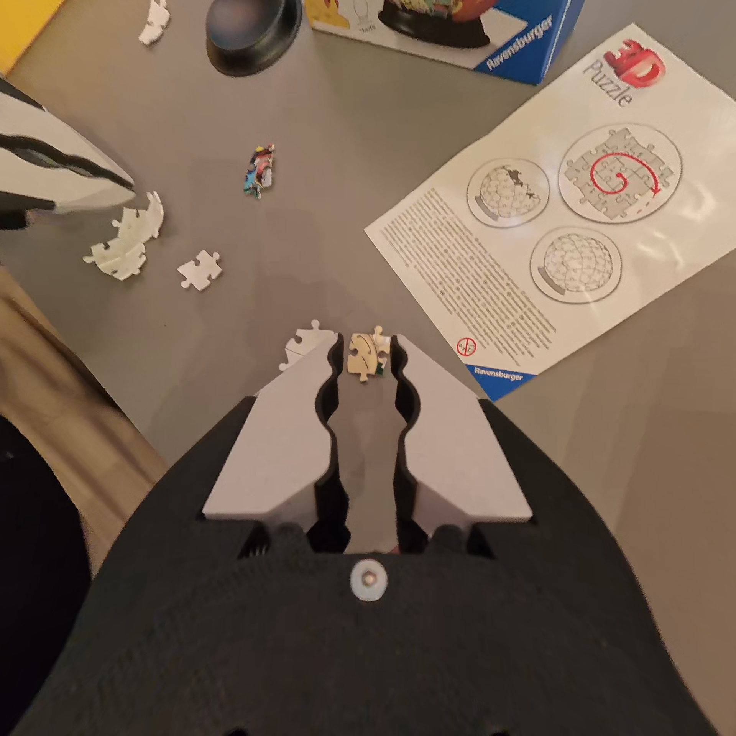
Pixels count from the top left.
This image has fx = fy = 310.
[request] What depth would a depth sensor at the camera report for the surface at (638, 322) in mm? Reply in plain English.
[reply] Around 177 millimeters.
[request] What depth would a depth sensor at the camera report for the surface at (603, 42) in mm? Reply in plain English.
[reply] Around 198 millimeters.
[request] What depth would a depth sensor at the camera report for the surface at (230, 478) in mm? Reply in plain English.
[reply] Around 70 millimeters.
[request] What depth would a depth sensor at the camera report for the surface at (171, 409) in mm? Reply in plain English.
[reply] Around 243 millimeters.
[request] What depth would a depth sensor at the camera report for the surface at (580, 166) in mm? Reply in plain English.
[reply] Around 193 millimeters.
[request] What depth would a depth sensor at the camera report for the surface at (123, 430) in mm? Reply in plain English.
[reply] Around 282 millimeters.
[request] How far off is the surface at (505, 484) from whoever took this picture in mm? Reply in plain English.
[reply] Its depth is about 69 millimeters.
